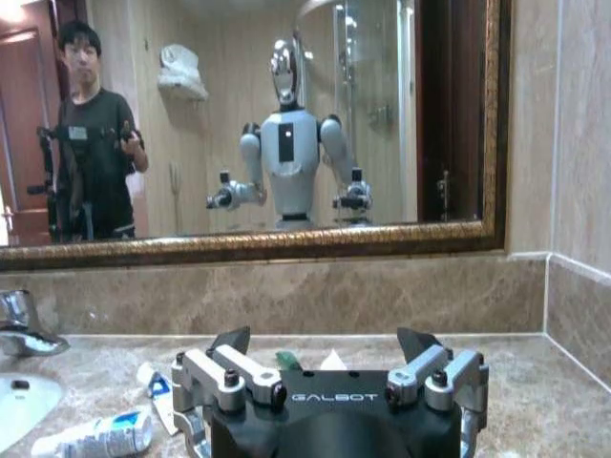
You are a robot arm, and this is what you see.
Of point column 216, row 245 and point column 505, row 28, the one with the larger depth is point column 216, row 245.
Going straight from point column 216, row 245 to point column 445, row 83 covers 138.3cm.
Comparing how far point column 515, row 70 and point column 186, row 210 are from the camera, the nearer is point column 515, row 70.
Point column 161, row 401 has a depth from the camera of 50.2cm.
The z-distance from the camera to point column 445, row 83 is 156.2cm.
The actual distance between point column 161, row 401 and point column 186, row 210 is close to 248.4cm.
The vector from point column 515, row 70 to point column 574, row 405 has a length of 42.7cm.
